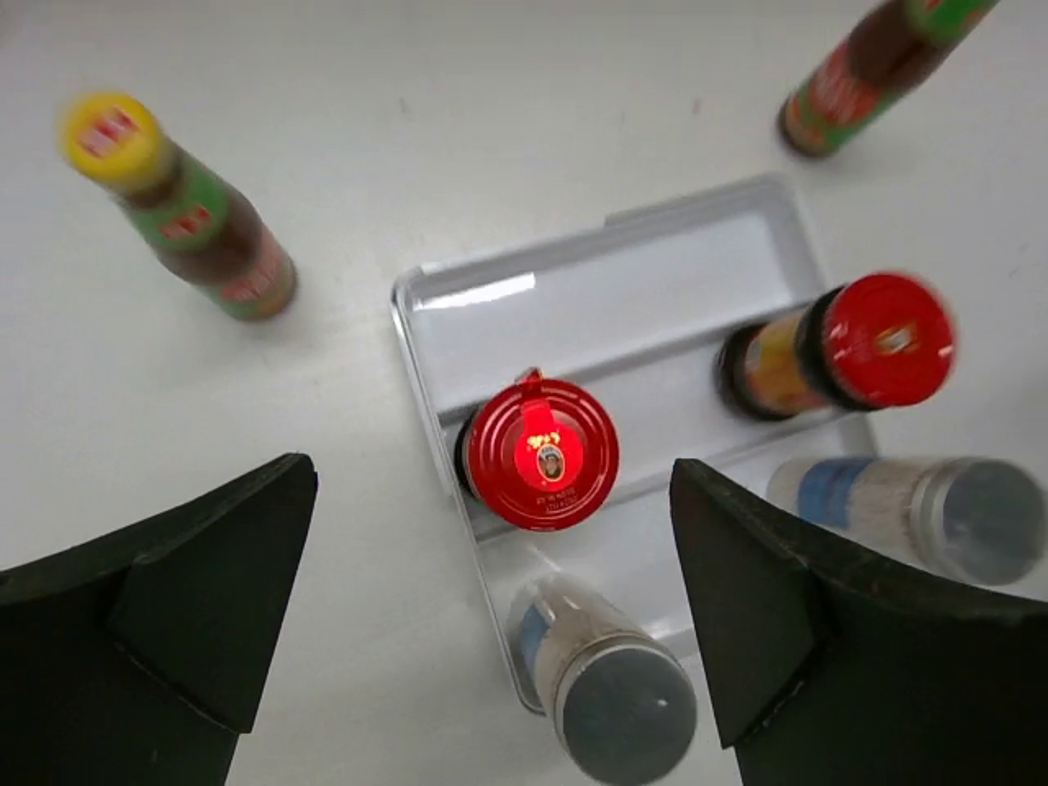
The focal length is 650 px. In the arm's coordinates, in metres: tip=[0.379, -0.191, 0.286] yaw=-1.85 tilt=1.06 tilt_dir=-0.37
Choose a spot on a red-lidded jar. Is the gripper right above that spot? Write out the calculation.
Red-lidded jar: pixel (536, 454)
Where the gripper would land: (445, 492)
Gap right in the picture ≈ 0.034 m
Gap up in the picture ≈ 0.014 m
Picture right, in the arm's axes = (cos(yaw), sin(yaw)) = (cos(-1.85), sin(-1.85)) = (-0.276, -0.961)
Picture up, in the arm's axes = (-sin(yaw), cos(yaw)) = (0.961, -0.276)
Move = gap right × picture right + gap up × picture up = 0.034 × (-0.276, -0.961) + 0.014 × (0.961, -0.276) = (0.004, -0.037) m
New position = tip + move = (0.379, -0.191) + (0.004, -0.037) = (0.383, -0.228) m
Length of the move = √(0.004² + (-0.037)²) = 0.037 m
Lined up (within 0.02 m)? 0.037 ≥ 0.02, so no
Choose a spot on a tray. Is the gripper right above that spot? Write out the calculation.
Tray: pixel (624, 310)
Where the gripper would land: (445, 492)
Gap right in the picture ≈ 0.117 m
Gap up in the picture ≈ 0.121 m
Picture right, in the arm's axes = (cos(yaw), sin(yaw)) = (cos(-1.85), sin(-1.85)) = (-0.276, -0.961)
Picture up, in the arm's axes = (-sin(yaw), cos(yaw)) = (0.961, -0.276)
Move = gap right × picture right + gap up × picture up = 0.117 × (-0.276, -0.961) + 0.121 × (0.961, -0.276) = (0.084, -0.146) m
New position = tip + move = (0.379, -0.191) + (0.084, -0.146) = (0.463, -0.337) m
Length of the move = √(0.084² + (-0.146)²) = 0.168 m
Lined up (within 0.02 m)? 0.168 ≥ 0.02, so no
